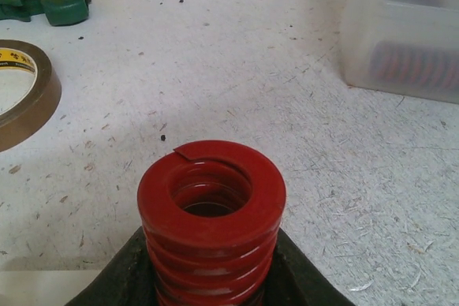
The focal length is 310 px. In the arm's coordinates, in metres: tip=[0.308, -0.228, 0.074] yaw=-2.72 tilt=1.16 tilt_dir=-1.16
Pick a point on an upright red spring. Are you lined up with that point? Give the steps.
Upright red spring: pixel (210, 203)
Where the gripper would land if lowered vertically: (211, 297)
Error right in the picture: about -0.001 m
Error up in the picture: about 0.009 m
Picture right, in the arm's axes = (cos(yaw), sin(yaw)) = (cos(-2.72), sin(-2.72)) = (-0.912, -0.409)
Picture up, in the arm's axes = (-sin(yaw), cos(yaw)) = (0.409, -0.912)
Move = error right * picture right + error up * picture up = -0.001 * (-0.912, -0.409) + 0.009 * (0.409, -0.912) = (0.005, -0.008) m
Target = tip + move = (0.308, -0.228) + (0.005, -0.008) = (0.313, -0.236) m
Length of the move = sqrt(0.005^2 + (-0.008)^2) = 0.009 m
Lined up (within 0.02 m)? 0.009 < 0.02, so yes
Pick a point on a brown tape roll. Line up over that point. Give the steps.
Brown tape roll: pixel (1, 136)
Where the gripper would land if lowered vertically: (211, 297)
Error right in the picture: about -0.131 m
Error up in the picture: about 0.085 m
Picture right, in the arm's axes = (cos(yaw), sin(yaw)) = (cos(-2.72), sin(-2.72)) = (-0.912, -0.409)
Picture up, in the arm's axes = (-sin(yaw), cos(yaw)) = (0.409, -0.912)
Move = error right * picture right + error up * picture up = -0.131 * (-0.912, -0.409) + 0.085 * (0.409, -0.912) = (0.154, -0.024) m
Target = tip + move = (0.308, -0.228) + (0.154, -0.024) = (0.462, -0.252) m
Length of the move = sqrt(0.154^2 + (-0.024)^2) = 0.156 m
Lined up before the move (within 0.02 m)? 0.156 >= 0.02, so no
